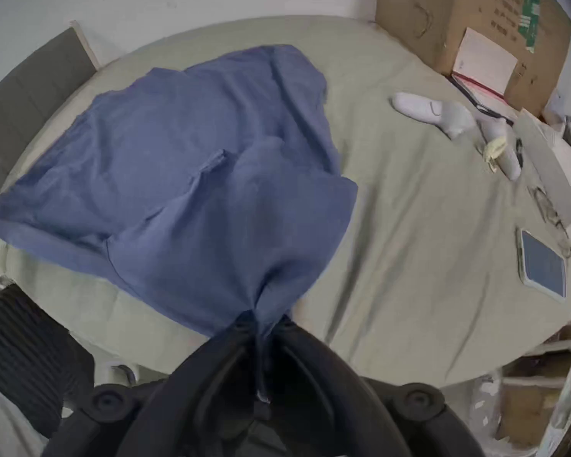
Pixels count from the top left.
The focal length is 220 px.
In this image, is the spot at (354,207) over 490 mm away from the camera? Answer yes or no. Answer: No
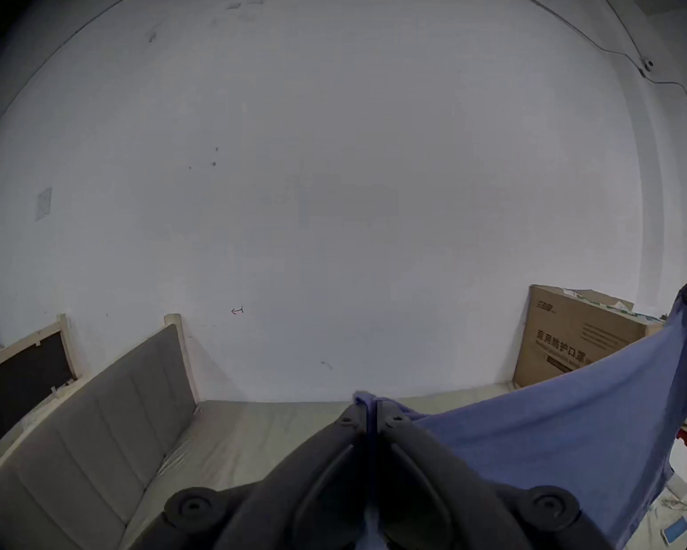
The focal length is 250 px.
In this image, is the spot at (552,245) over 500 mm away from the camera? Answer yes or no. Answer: Yes
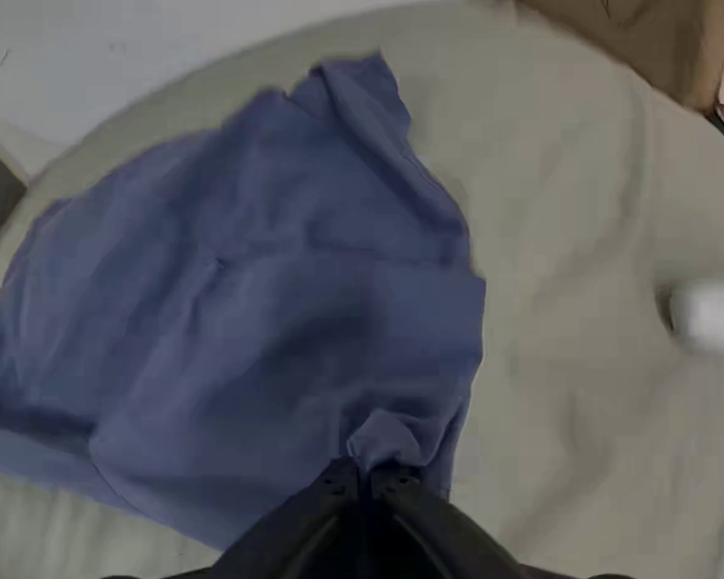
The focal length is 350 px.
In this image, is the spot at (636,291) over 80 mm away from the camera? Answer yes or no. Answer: Yes
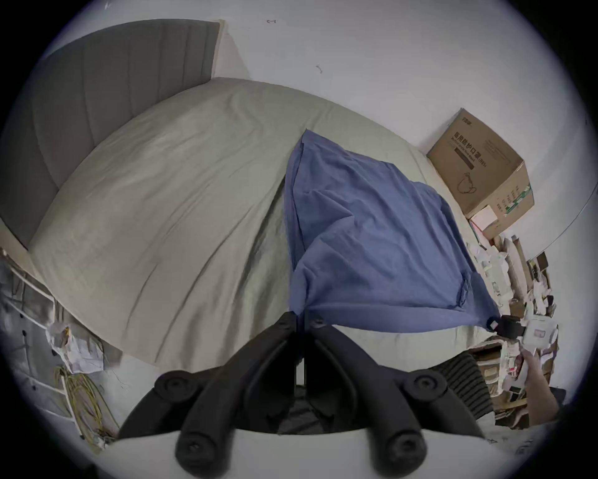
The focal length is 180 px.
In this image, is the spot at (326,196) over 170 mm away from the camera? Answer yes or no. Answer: Yes
